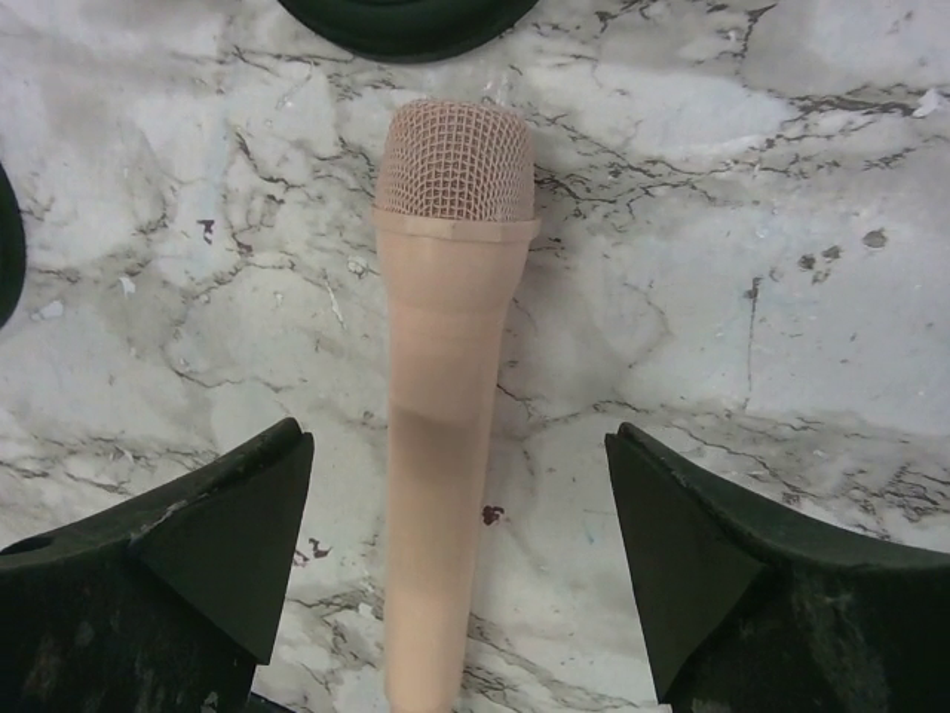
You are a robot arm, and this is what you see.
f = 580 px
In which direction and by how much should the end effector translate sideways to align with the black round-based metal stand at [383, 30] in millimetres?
To line the gripper up with the black round-based metal stand at [383, 30], it needs to move 23 millimetres to the left.
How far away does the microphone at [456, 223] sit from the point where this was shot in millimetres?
In this image, the depth of the microphone at [456, 223] is roughly 148 millimetres.
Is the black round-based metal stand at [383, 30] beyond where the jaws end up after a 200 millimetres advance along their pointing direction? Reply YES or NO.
NO
